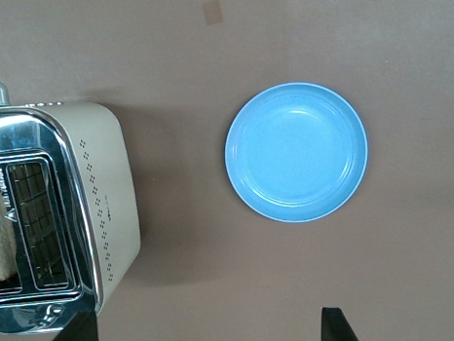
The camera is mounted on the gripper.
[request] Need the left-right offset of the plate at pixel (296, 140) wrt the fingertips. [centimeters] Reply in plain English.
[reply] I need to move sideways to line up with the plate at pixel (296, 140), and the move is 9.6 cm to the right.
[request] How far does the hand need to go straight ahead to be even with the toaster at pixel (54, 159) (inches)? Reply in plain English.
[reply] Moving straight along its axis, the tool tip reaches the level of the toaster at pixel (54, 159) after 8.5 in.
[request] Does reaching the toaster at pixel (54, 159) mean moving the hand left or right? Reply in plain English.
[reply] Relative to my fingers, the toaster at pixel (54, 159) is on my left.
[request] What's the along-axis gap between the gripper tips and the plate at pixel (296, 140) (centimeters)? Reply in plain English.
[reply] Along the gripper's pointing direction, the plate at pixel (296, 140) lies ahead of the fingertips by 38.4 cm.
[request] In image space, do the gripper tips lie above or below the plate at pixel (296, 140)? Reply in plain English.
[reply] In the image, the gripper tips are below the plate at pixel (296, 140).
